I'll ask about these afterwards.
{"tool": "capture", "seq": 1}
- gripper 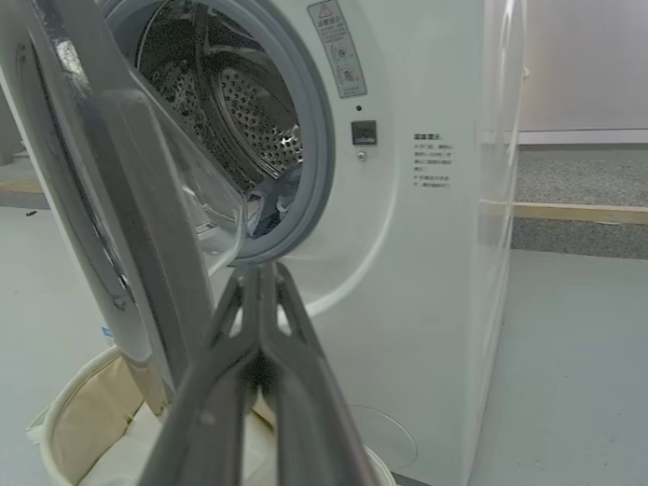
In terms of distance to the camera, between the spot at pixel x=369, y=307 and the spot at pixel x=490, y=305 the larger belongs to the spot at pixel x=490, y=305.
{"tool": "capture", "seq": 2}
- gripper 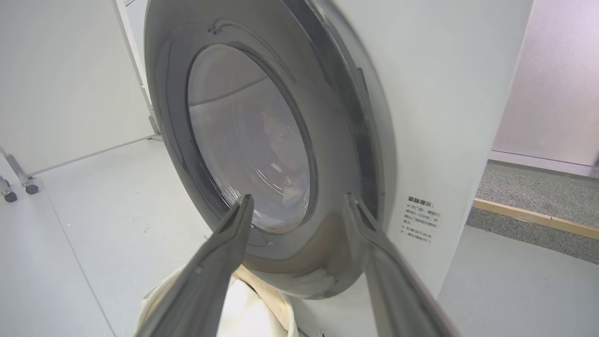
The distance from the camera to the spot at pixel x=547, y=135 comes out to 66 cm.
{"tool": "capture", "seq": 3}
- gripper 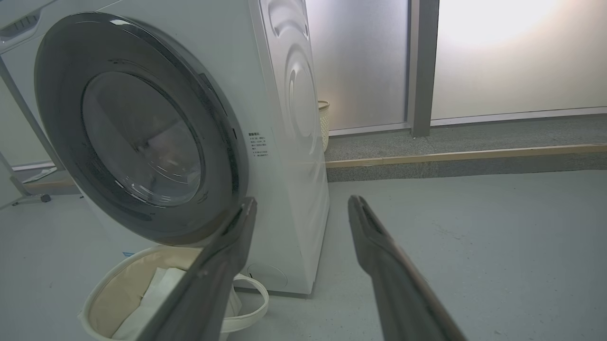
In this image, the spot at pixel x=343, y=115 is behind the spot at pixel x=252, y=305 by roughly 69 cm.
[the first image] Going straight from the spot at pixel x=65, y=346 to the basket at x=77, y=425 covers 46 cm.
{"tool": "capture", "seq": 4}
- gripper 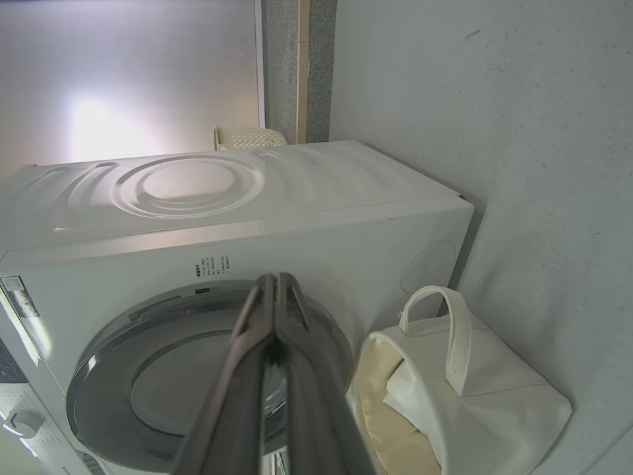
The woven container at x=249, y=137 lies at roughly 110 cm from the camera.
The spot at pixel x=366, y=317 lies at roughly 62 cm from the camera.
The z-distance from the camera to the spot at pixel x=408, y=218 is 54 cm.
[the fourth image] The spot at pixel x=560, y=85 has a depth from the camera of 44 cm.
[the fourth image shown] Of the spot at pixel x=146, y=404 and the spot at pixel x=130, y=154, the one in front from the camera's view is the spot at pixel x=146, y=404.
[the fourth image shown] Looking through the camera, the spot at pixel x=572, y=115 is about 44 cm away.
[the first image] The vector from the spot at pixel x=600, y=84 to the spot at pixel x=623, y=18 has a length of 15 cm.
